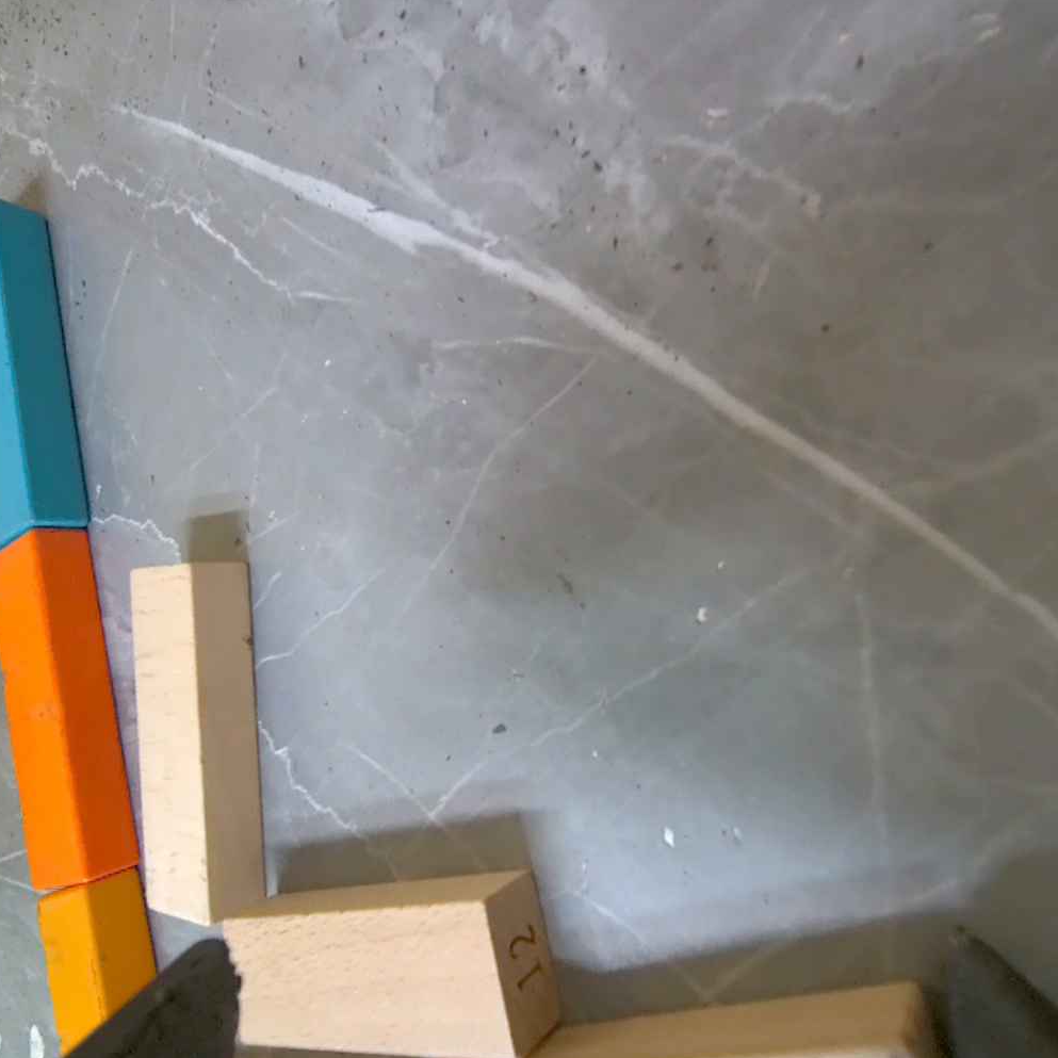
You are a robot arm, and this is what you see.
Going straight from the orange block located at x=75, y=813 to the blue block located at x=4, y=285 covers 139 millimetres.
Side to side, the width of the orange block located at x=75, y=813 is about 31 millimetres.
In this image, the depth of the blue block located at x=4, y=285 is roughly 203 millimetres.
